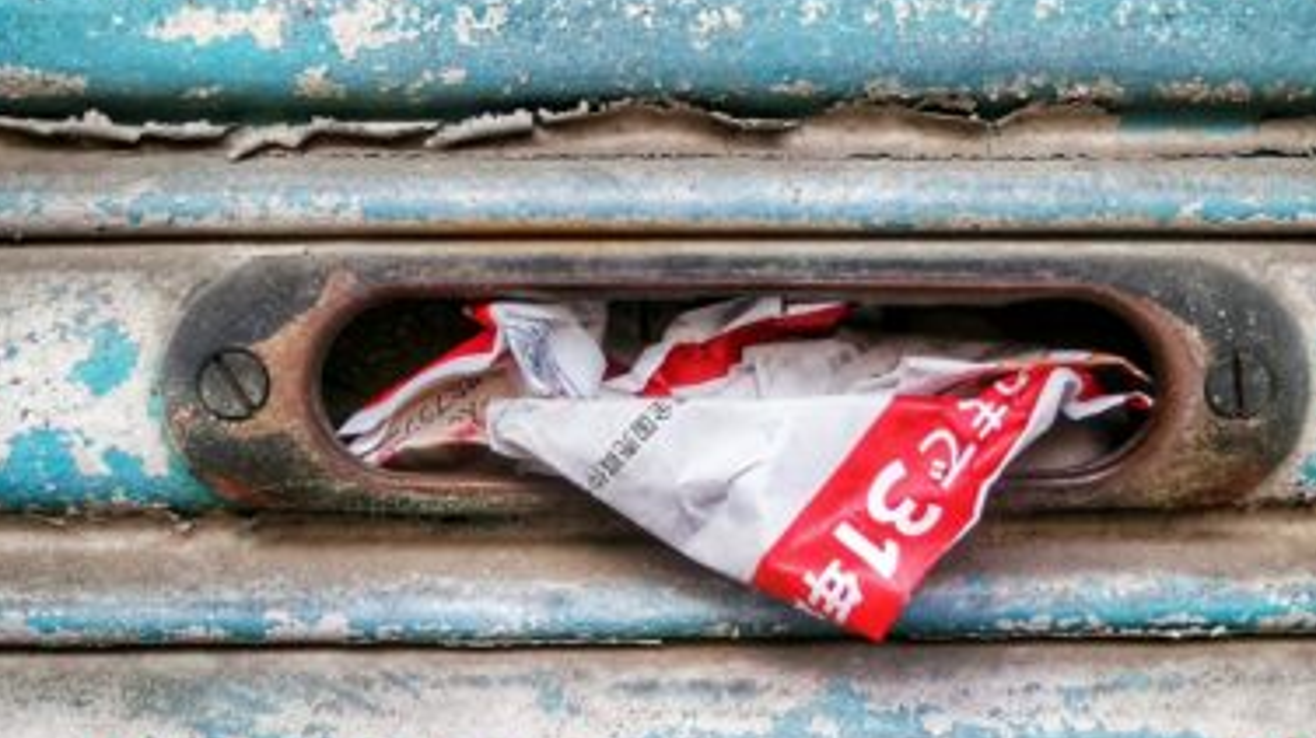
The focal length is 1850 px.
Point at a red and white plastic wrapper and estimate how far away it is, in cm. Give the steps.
Location: (754, 431)
Endpoints: (362, 410), (1146, 403)
Span in pixels = sqrt((1146 - 362)^2 + (410 - 403)^2) = 784 px
Physical span ≈ 15.0 cm
Depth = focal length * physical span / span in pixels = 1850 * 15.0 / 784 = 35.4 cm
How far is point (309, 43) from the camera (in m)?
0.360
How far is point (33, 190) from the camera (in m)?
0.362
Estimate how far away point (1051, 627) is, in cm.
37.0
